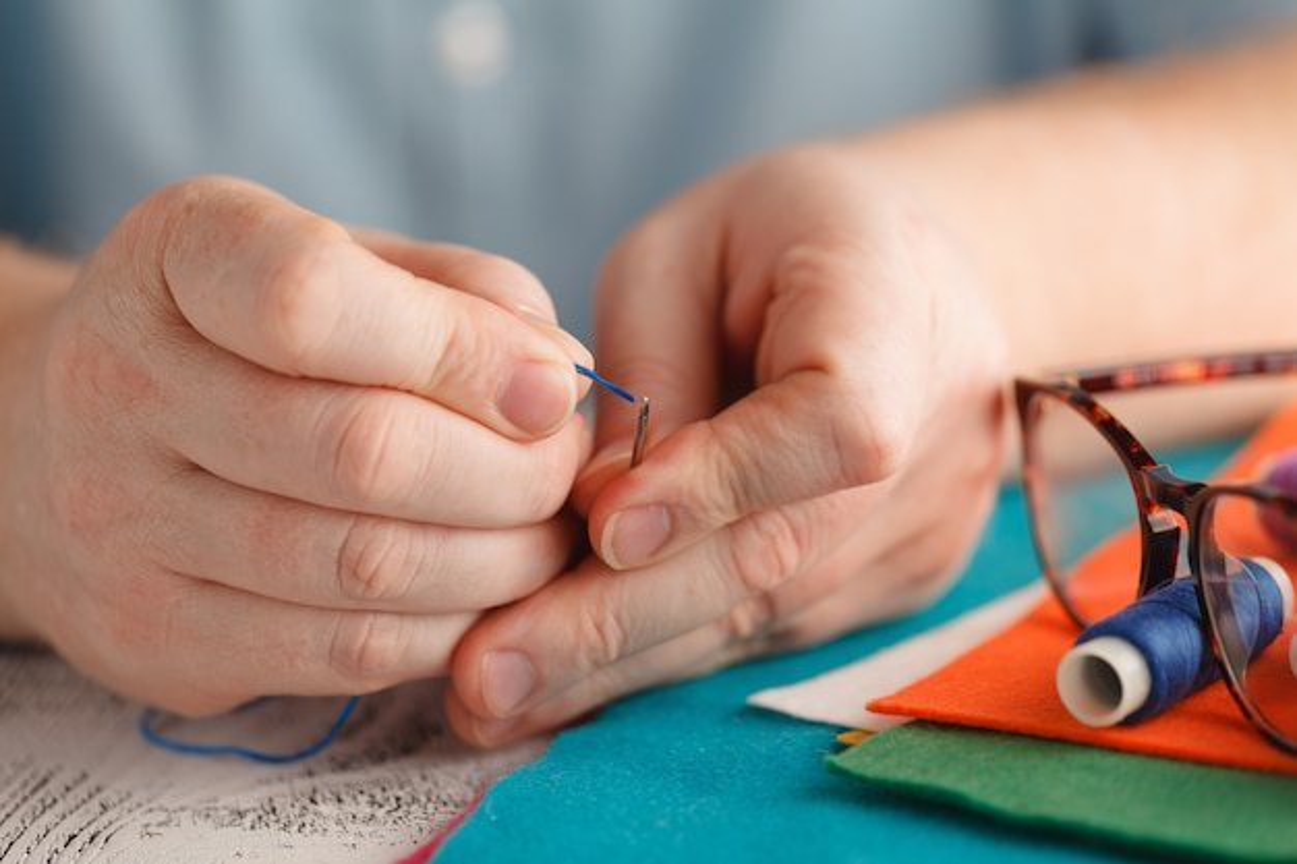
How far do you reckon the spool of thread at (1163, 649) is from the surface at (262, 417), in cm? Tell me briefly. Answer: Between the spool of thread at (1163, 649) and the surface at (262, 417), the distance is 13.5 centimeters.
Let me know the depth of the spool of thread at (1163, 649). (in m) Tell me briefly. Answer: The z-distance from the camera to the spool of thread at (1163, 649) is 0.304 meters.
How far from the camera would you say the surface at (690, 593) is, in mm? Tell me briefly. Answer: The distance between the lens and the surface at (690, 593) is 352 millimeters.
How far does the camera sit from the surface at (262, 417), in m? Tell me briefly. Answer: The range from the camera to the surface at (262, 417) is 0.316 meters.
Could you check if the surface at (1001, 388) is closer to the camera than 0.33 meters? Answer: No.
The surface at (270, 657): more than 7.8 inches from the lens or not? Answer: Yes.
